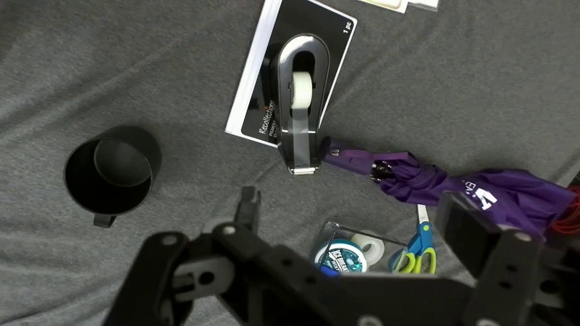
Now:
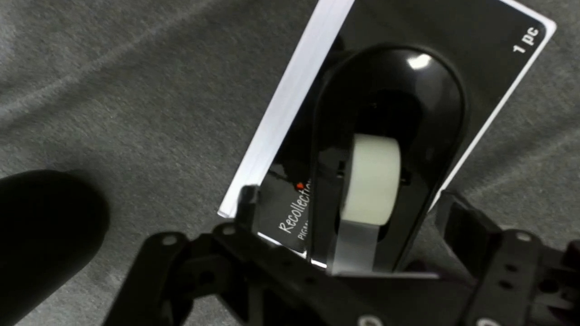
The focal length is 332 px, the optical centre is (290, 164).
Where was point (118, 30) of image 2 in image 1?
[154, 41]
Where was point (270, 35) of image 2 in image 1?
[237, 36]
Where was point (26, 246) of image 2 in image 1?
[147, 152]
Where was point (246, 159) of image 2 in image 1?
[236, 99]
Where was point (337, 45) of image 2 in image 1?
[272, 37]
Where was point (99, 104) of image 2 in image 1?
[146, 84]
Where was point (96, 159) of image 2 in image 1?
[147, 116]
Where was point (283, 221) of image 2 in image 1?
[260, 127]
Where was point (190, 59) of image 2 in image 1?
[197, 52]
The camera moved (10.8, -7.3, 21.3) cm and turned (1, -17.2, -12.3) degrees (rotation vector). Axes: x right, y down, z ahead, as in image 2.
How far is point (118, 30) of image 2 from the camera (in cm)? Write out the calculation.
Match in image 1: (154, 41)
Lens distortion: small
Without the rotation = (154, 41) rotated by (-1, 17.2, 12.3) degrees = (286, 41)
Shift in x = 286 - 118 = 168 px
Pixels from centre = 286 - 290 = -4 px
Depth = (focal length * move right - pixels from centre * move ahead) / shift = (332 * 10.8 - (-4) * 21.3) / 168 = (3585.6 - (-85.2)) / 168 = 3670.8 / 168 = 21.9 cm
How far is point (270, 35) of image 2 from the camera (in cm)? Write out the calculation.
Match in image 1: (237, 36)
Lens distortion: small
Without the rotation = (237, 36) rotated by (-1, 17.2, 12.3) degrees = (365, 44)
Shift in x = 365 - 270 = 95 px
Pixels from centre = 365 - 290 = 75 px
Depth = (focal length * move right - pixels from centre * move ahead) / shift = (332 * 10.8 - 75 * 21.3) / 95 = (3585.6 - 1597.5) / 95 = 1988.1 / 95 = 20.9 cm
